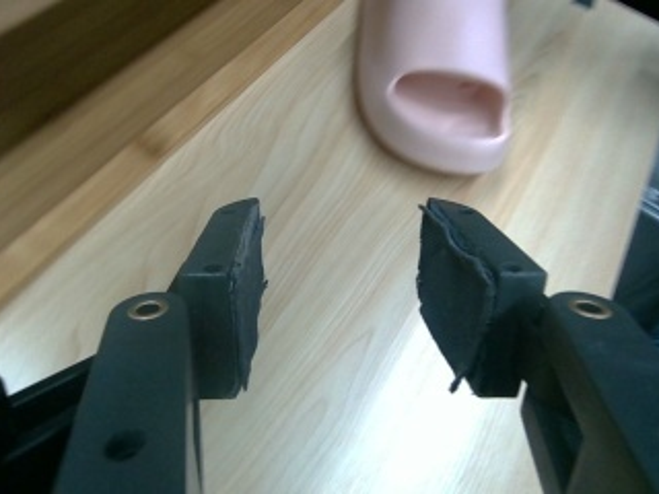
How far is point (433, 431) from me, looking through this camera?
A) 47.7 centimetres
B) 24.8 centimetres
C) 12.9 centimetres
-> B
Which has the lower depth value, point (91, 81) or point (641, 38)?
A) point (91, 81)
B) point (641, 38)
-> A
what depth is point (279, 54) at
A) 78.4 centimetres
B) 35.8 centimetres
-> B
